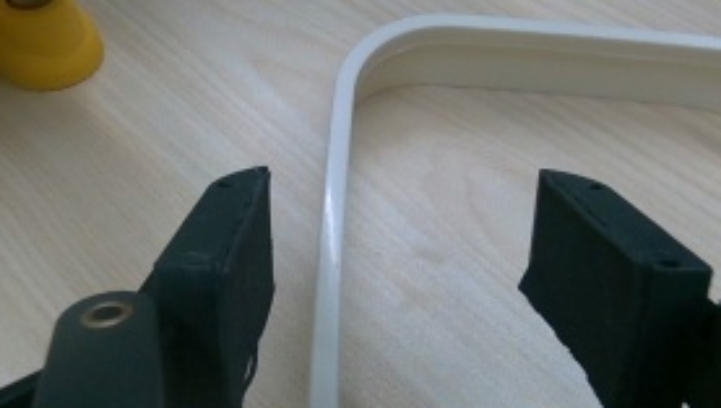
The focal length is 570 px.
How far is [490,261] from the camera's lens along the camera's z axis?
17.2 cm

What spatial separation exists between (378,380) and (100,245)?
0.289 ft

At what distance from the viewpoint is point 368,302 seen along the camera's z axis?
6.35 inches

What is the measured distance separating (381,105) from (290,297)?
79 millimetres

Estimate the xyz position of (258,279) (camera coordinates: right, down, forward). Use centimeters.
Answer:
(-1.6, 1.2, 9.0)

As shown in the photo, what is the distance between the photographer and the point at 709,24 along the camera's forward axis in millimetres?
245

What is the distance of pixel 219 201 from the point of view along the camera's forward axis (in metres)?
0.088

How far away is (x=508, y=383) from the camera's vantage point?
0.153m

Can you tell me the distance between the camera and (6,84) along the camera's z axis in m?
0.192

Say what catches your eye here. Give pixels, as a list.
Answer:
- ring [331,292]

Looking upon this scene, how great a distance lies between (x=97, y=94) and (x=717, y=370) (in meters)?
0.192

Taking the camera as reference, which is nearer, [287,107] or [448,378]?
[448,378]

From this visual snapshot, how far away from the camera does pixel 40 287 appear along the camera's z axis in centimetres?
15.5

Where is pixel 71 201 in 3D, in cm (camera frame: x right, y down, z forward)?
(-8.8, -0.1, 17.0)

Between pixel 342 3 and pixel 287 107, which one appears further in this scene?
pixel 342 3

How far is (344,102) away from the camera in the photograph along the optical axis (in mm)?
160

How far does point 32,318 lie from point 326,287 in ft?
0.268

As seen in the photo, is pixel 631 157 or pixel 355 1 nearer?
pixel 631 157
